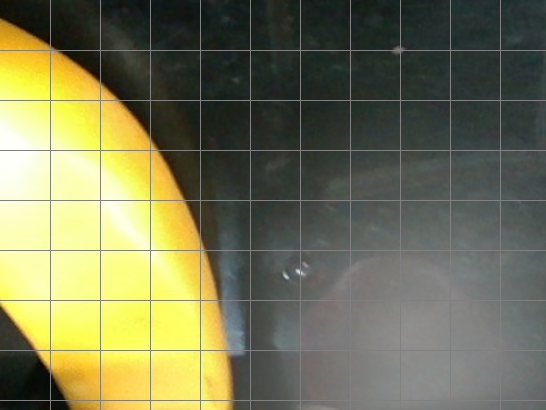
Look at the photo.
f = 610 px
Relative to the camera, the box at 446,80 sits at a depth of thirteen centimetres.
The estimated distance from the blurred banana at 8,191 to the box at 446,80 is nine centimetres.
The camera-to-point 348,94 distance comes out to thirteen centimetres.
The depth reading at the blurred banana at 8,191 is ten centimetres.
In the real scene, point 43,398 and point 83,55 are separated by seven centimetres, point to point.
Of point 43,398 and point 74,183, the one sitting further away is point 43,398.
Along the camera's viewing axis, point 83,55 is eleven centimetres out.
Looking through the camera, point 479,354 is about eighteen centimetres away.
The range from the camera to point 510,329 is seventeen centimetres.
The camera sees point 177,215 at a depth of eleven centimetres.
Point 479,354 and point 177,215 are eleven centimetres apart.
